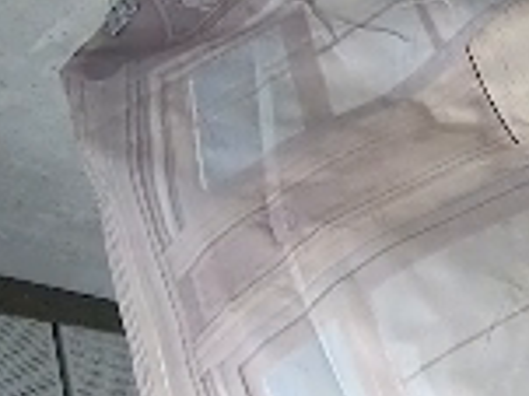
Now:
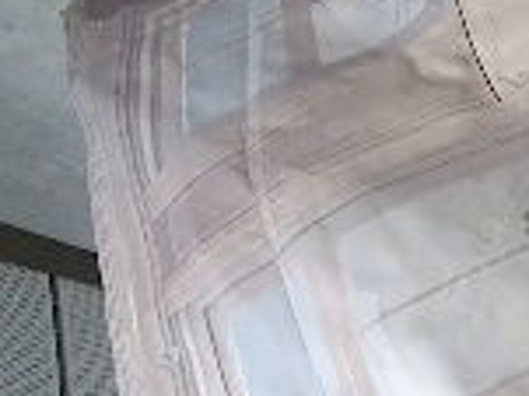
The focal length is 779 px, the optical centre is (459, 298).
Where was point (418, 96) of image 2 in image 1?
[436, 143]
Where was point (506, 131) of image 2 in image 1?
[527, 174]
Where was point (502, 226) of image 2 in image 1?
out of view
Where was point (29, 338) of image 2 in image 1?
[35, 389]
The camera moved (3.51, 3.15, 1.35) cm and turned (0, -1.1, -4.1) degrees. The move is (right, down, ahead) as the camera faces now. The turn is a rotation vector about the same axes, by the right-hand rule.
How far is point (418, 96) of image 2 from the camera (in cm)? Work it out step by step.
In image 1: (436, 143)
Lens distortion: small, but non-square pixels can throw off triangulation
Estimated depth ~ 63.5 cm
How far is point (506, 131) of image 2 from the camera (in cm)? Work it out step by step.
In image 1: (527, 174)
Lens distortion: small, but non-square pixels can throw off triangulation
Estimated depth ~ 58.7 cm
